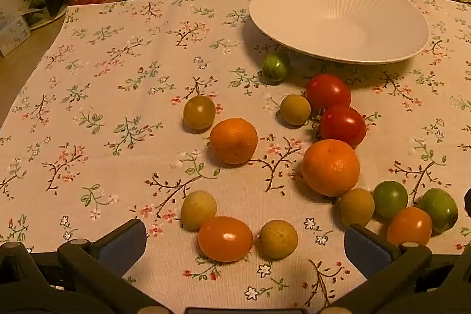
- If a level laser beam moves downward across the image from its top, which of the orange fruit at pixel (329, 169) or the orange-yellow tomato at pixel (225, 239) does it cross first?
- the orange fruit
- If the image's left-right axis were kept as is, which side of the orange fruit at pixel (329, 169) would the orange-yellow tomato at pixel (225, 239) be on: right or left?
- left
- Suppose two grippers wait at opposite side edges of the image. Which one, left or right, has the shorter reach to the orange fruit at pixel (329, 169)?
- right
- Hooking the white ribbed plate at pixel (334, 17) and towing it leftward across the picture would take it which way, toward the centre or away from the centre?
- toward the centre
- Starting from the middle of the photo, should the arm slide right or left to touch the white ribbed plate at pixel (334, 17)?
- right
